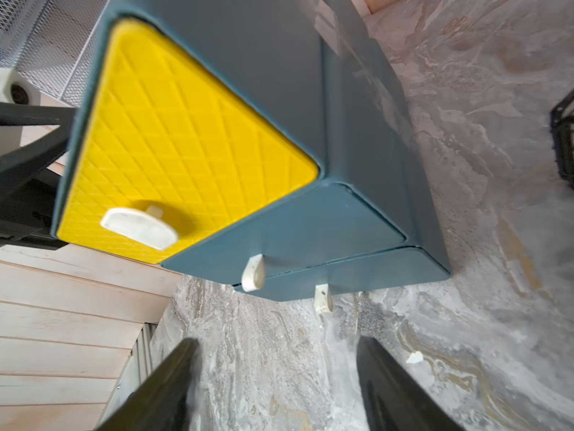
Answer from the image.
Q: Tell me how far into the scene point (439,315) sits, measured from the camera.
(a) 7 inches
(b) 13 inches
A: a
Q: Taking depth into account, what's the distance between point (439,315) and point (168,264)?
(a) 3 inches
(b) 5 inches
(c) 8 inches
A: c
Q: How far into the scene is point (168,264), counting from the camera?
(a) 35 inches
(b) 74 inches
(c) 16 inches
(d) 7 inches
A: d
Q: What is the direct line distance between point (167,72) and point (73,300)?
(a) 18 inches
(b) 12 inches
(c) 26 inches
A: c
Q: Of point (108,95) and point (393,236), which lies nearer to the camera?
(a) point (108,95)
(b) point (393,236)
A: a
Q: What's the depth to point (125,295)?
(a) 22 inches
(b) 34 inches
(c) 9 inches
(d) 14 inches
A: a
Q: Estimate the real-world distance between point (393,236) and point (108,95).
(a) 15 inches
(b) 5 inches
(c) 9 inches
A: b
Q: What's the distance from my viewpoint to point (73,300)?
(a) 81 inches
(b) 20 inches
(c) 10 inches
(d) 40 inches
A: b
